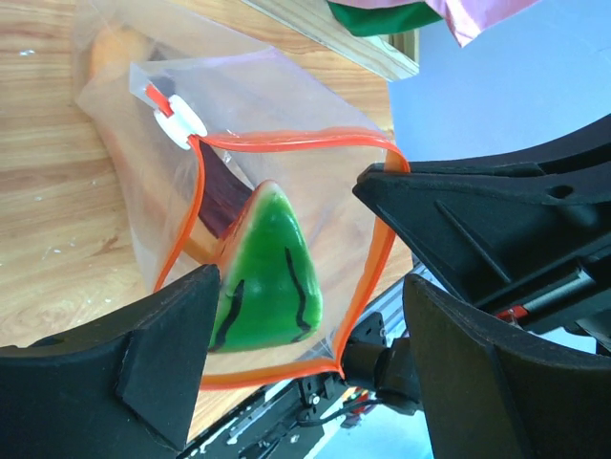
Determine whether the spot at pixel [333, 35] is positioned farther from the camera than the spot at pixel [54, 30]. Answer: yes
Can you measure the spot at pixel [186, 396] to the spot at pixel [333, 35]? Answer: 487 mm
Is the spot at pixel [186, 396] less than 60 mm away from where the picture was taken? Answer: no
How far apart are the spot at pixel [412, 434] and the spot at pixel [332, 399] in real space, point to point? Answer: 304 mm
Estimate, in the real 3D scene, the distance from the spot at pixel [54, 30] to the spot at pixel [267, 431]. Answer: 438 mm
